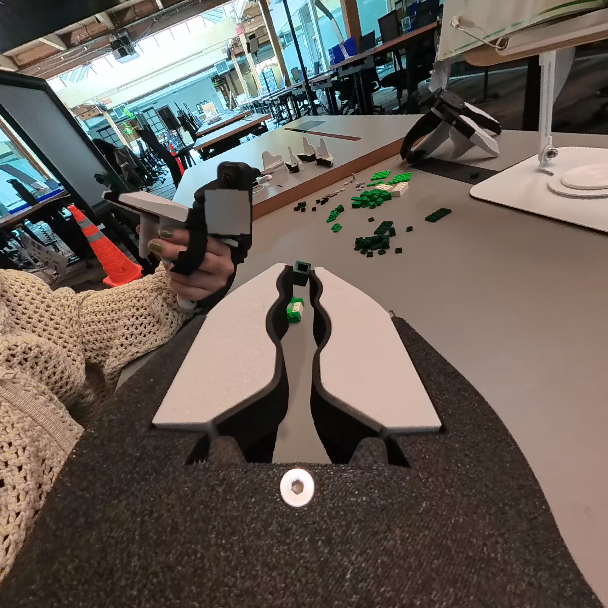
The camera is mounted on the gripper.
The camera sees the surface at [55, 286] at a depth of 122.2 inches.
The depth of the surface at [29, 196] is 121.0 inches.
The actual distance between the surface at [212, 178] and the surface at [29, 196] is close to 135.8 inches.
